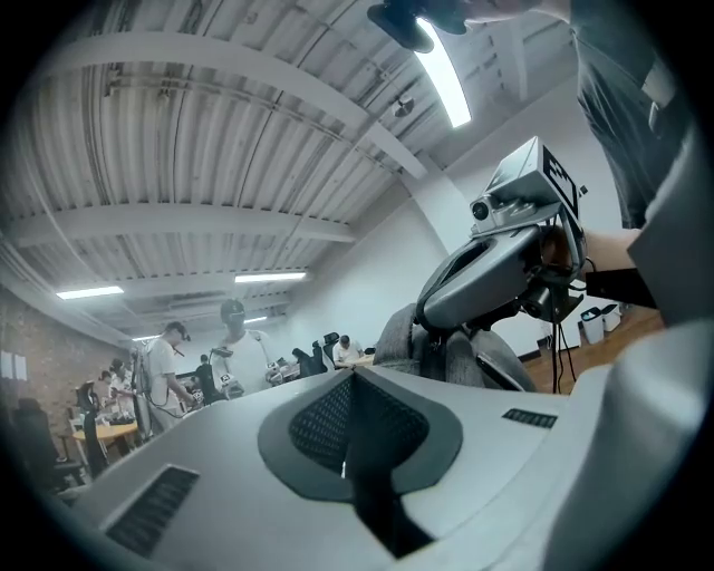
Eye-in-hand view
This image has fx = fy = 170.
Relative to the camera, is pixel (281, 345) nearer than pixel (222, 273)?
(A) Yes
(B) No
B
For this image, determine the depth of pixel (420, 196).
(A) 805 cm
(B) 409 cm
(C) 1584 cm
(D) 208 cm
D
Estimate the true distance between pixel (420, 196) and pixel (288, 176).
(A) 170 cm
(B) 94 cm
A
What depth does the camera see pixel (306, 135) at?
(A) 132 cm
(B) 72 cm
A
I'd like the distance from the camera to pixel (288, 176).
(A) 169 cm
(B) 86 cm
A
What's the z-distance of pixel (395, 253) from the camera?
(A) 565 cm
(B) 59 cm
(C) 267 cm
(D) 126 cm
C
